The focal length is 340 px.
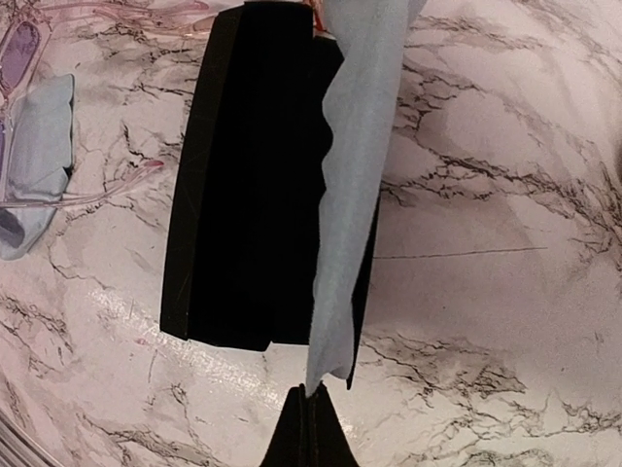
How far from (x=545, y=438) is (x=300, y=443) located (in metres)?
0.206

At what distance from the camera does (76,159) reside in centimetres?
17.4

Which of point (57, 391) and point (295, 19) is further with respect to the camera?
point (57, 391)

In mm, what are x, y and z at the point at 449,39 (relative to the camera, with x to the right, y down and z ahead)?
(89, -116, 168)

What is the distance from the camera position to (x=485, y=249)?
16.2 centimetres

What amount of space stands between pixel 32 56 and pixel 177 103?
16.0 cm

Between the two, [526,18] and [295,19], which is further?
[526,18]

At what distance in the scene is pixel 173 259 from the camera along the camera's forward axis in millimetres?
140

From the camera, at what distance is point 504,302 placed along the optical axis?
0.524ft

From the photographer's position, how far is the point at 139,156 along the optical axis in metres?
0.172

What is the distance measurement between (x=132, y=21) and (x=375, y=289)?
23.0cm

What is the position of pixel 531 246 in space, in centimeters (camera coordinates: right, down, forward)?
(12.9, 0.9, 16.0)

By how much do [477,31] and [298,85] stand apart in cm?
12.4

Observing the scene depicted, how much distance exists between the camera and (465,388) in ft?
0.519

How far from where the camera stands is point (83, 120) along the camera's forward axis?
176 mm

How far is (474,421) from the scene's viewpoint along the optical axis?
0.157 meters

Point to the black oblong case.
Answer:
(248, 186)
